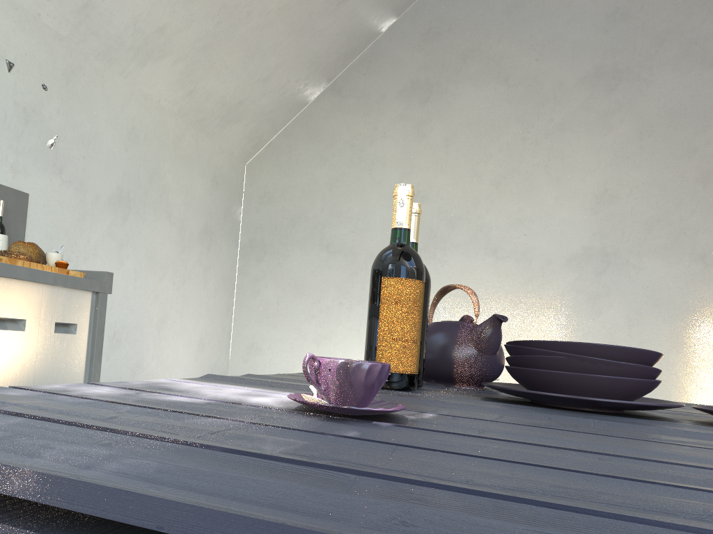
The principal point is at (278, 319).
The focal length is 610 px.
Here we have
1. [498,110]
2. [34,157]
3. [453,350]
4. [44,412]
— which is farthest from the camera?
[498,110]

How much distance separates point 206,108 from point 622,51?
2964mm

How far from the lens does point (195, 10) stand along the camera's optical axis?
361cm

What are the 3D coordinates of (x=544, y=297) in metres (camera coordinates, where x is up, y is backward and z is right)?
(0.15, -4.36, 1.89)

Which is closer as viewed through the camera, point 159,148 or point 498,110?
point 159,148

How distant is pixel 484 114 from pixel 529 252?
110cm

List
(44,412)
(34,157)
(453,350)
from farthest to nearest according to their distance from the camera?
1. (34,157)
2. (453,350)
3. (44,412)

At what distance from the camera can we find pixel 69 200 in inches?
132

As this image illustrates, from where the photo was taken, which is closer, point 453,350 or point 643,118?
point 453,350

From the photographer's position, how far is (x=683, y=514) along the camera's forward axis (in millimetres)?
304

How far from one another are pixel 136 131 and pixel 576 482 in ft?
12.7

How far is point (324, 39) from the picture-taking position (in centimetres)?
456

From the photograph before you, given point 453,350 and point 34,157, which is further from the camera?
point 34,157

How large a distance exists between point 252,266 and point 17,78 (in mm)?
2596

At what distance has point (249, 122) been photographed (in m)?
4.84

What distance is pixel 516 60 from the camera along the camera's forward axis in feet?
14.9

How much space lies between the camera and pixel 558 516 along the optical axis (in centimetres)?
27

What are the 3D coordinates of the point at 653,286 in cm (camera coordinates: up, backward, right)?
(22, -411, 251)

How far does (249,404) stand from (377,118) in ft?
15.4

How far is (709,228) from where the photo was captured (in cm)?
401

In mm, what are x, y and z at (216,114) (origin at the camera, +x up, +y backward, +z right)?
(1521, -4522, -462)

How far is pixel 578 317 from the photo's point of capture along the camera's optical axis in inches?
168

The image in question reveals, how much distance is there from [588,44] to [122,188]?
3446 mm
